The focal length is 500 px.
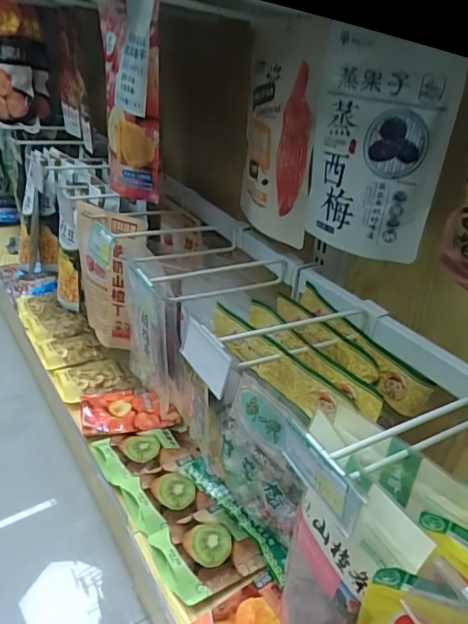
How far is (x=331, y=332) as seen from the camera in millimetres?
558

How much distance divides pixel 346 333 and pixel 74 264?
548 mm

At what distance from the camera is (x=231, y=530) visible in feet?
2.26

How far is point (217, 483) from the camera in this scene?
2.179 ft

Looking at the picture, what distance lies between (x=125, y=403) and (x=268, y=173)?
50.3 centimetres

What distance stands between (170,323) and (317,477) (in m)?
0.38

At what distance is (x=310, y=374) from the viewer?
1.578ft

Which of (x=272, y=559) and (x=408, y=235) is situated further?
(x=272, y=559)

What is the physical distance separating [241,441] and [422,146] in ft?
1.19

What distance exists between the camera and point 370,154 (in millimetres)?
467

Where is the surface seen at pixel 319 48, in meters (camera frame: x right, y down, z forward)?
(0.089, -0.275, 0.520)

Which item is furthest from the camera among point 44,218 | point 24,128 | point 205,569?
point 24,128

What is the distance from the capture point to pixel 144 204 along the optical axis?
0.86 meters

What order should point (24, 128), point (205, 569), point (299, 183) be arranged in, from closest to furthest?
point (299, 183)
point (205, 569)
point (24, 128)

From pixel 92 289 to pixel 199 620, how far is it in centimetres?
53.8

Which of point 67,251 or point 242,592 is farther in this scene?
point 67,251

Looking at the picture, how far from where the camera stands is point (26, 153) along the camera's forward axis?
1019 mm

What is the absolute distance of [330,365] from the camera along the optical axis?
49.8 cm

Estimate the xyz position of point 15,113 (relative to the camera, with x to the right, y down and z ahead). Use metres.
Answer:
(-0.502, -0.454, 1.144)

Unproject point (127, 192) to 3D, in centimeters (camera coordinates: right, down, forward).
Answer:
(-13.9, -15.5, 64.9)

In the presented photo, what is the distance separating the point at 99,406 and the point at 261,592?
41.2cm

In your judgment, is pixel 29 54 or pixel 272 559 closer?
pixel 272 559

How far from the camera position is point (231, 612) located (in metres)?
0.59
